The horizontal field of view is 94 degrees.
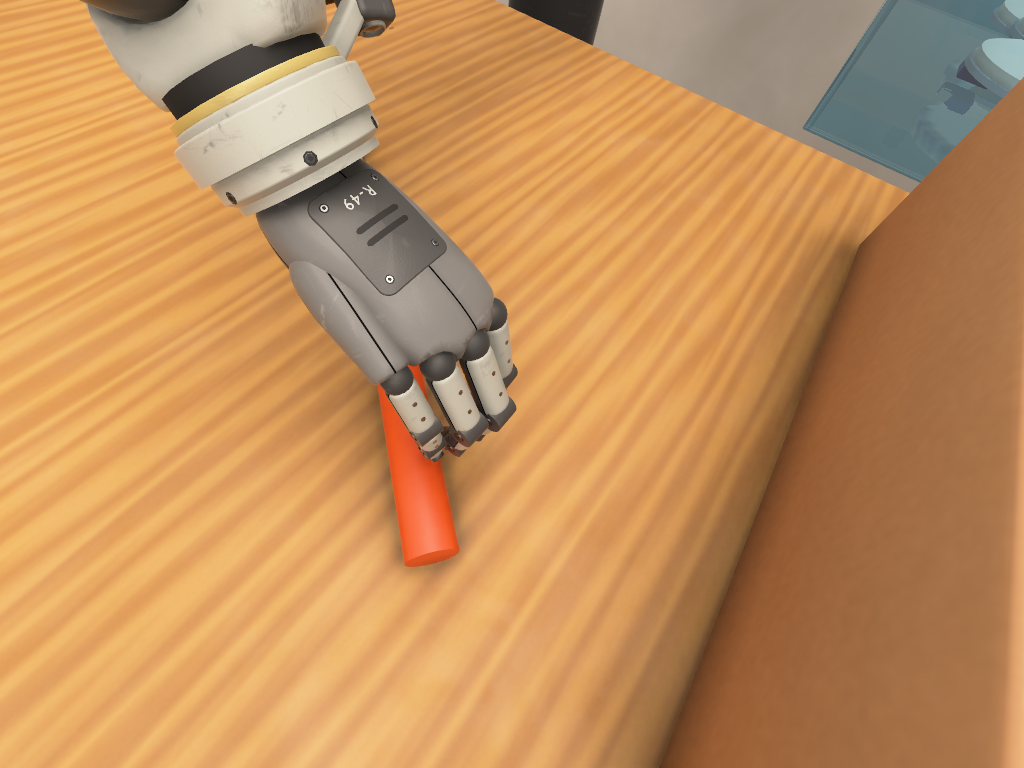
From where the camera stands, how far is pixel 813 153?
52.6 cm

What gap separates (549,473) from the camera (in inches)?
11.34

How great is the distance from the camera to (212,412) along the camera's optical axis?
280 mm

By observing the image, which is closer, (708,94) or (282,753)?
(282,753)

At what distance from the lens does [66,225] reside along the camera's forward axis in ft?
1.104

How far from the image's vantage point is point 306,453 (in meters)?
0.274

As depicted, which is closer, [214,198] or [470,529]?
[470,529]

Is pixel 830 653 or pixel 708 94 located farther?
pixel 708 94

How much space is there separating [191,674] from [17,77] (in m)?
0.524

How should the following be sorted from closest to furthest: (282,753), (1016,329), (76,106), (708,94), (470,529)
(1016,329) → (282,753) → (470,529) → (76,106) → (708,94)

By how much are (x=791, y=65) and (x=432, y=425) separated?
70.72 inches

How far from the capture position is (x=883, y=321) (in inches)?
11.28

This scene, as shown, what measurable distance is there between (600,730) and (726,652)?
6.9 centimetres

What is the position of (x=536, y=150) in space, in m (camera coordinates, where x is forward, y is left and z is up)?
(0.459, -0.024, 0.224)

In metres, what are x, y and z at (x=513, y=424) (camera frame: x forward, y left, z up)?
(0.302, -0.001, -0.026)

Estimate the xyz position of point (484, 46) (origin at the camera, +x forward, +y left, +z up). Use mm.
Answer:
(552, 32, 390)

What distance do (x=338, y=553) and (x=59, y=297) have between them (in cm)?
25.2

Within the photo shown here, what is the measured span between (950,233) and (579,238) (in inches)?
9.28

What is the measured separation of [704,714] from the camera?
20.8 cm

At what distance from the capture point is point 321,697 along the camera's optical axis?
0.217 metres

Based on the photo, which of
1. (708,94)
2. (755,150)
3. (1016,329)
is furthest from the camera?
(708,94)

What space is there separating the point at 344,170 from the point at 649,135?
1.417 ft

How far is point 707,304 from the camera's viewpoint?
0.381 meters
